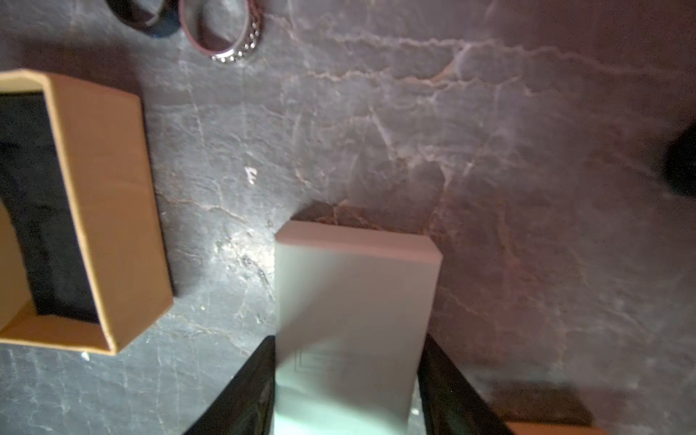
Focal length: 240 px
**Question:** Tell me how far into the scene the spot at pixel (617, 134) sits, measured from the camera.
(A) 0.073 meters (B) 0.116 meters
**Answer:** (A) 0.073 meters

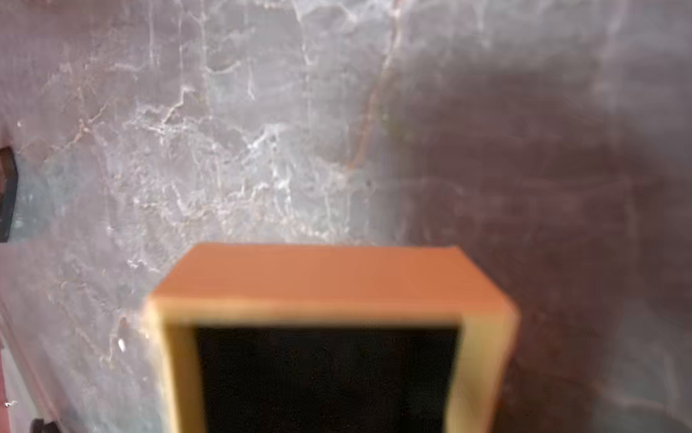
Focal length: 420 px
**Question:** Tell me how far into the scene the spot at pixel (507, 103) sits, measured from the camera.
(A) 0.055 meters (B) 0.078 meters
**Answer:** (B) 0.078 meters

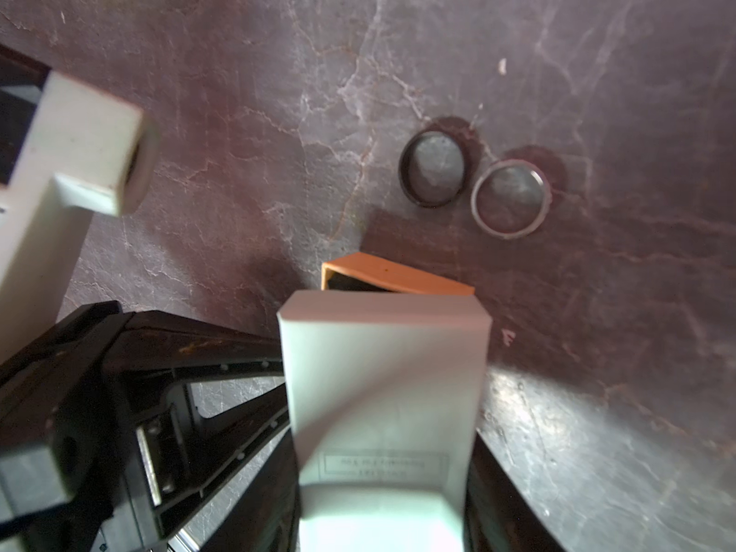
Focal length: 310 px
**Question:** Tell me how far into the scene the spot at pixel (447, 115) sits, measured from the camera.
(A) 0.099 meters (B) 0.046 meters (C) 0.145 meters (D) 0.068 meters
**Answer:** (A) 0.099 meters

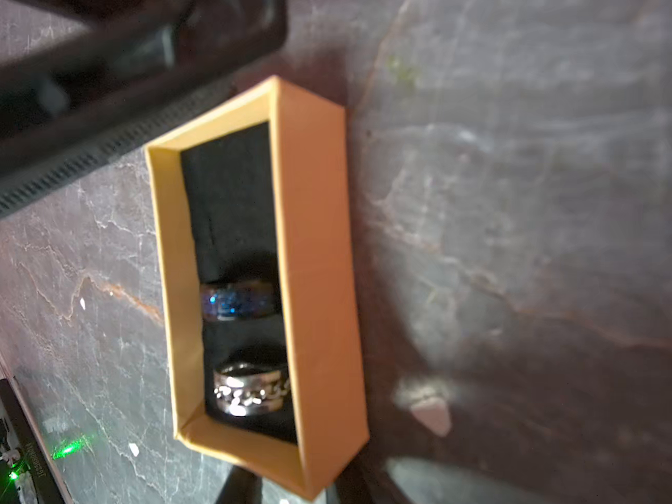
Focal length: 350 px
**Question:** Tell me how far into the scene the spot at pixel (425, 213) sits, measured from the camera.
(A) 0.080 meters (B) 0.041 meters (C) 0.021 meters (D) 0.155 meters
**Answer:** (A) 0.080 meters

